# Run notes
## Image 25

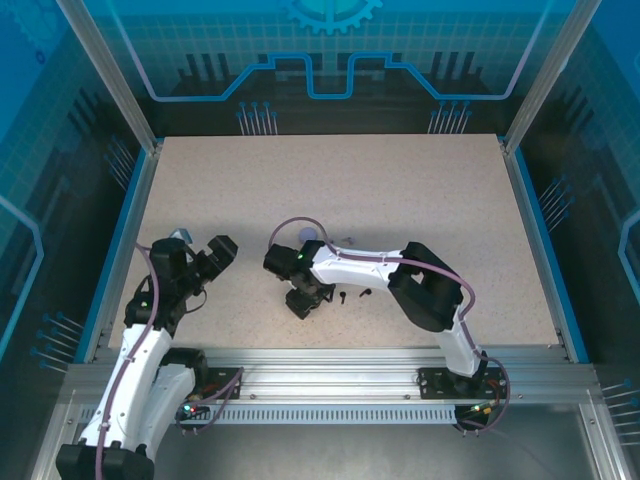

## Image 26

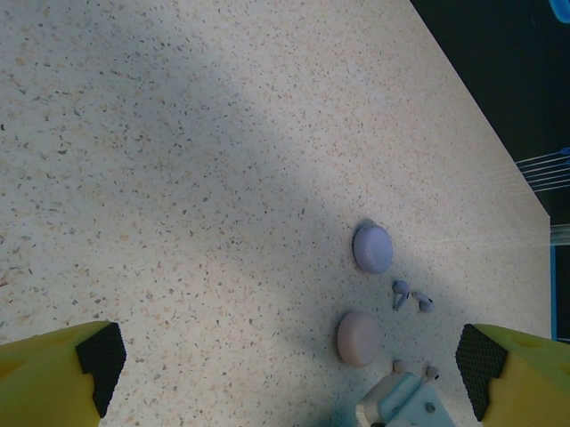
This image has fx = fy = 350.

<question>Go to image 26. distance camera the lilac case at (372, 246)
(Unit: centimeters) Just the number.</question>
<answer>34</answer>
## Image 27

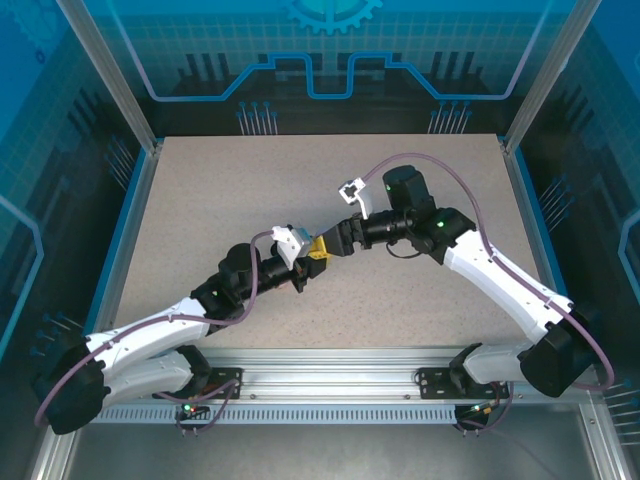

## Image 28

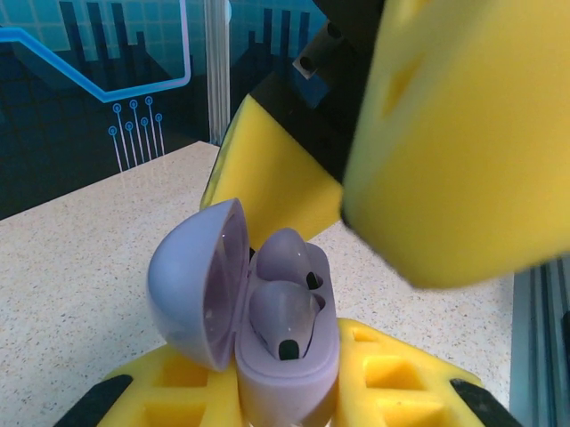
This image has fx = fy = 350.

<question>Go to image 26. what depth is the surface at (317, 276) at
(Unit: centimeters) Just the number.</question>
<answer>31</answer>
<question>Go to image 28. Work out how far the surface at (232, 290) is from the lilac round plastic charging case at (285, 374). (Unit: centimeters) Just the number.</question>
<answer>2</answer>
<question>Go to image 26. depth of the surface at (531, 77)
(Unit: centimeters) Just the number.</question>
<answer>56</answer>
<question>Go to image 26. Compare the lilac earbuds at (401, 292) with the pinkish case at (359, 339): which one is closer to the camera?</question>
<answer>pinkish case</answer>
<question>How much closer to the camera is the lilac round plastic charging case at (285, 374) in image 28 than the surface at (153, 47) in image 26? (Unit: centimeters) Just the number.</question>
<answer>18</answer>
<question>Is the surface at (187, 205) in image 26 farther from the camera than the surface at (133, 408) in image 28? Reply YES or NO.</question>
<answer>YES</answer>
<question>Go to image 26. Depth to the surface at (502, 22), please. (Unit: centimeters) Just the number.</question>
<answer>50</answer>
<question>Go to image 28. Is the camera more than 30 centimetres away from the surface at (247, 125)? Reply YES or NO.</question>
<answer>NO</answer>
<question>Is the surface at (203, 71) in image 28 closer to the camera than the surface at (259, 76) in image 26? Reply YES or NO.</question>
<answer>NO</answer>
